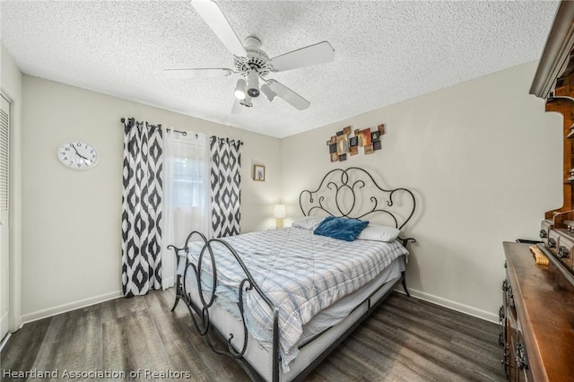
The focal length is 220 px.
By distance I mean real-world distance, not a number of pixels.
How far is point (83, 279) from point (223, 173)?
2.14 metres

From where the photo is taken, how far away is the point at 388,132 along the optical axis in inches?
118

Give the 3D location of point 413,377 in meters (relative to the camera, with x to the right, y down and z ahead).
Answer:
(0.87, 1.30, 1.53)

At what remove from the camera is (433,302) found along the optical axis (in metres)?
2.57

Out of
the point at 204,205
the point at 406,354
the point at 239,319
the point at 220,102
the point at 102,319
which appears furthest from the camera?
the point at 204,205

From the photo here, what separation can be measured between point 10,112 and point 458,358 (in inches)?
172

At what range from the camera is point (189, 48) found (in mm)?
1856

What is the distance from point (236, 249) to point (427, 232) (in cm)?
223

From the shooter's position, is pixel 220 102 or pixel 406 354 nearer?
pixel 406 354

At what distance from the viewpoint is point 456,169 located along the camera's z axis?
2438 mm

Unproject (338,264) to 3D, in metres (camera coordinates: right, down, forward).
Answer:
(0.42, 0.60, 1.81)

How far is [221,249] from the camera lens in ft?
7.13

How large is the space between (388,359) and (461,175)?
197 centimetres

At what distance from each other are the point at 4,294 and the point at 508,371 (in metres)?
3.86

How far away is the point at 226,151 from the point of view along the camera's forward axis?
12.1 ft

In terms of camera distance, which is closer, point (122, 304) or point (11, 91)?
point (11, 91)

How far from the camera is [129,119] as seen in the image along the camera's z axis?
2783 mm

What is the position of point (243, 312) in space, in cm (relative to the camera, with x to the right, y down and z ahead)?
(-27, 76, 139)

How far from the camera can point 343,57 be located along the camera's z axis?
1990mm

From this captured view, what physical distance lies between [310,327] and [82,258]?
272 cm

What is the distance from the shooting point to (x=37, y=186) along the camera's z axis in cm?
228

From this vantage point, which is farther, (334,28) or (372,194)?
(372,194)

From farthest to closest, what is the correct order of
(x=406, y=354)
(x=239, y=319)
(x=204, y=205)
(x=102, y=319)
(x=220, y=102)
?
(x=204, y=205), (x=220, y=102), (x=102, y=319), (x=406, y=354), (x=239, y=319)
